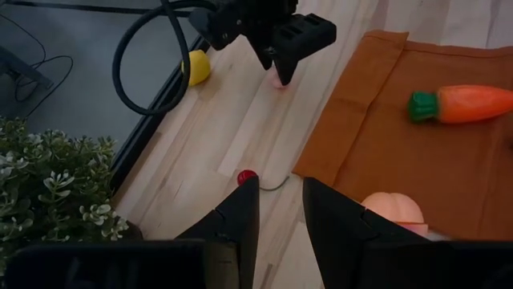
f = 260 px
[request] In a mirror-image copy of this picture, where would the carrot be relative to the bushy potted plant: right or left?
A. left
B. right
[reply] A
[request] If this photo were flipped left-to-right, would the carrot appear to the left or right of the bushy potted plant?
A. left
B. right
[reply] A
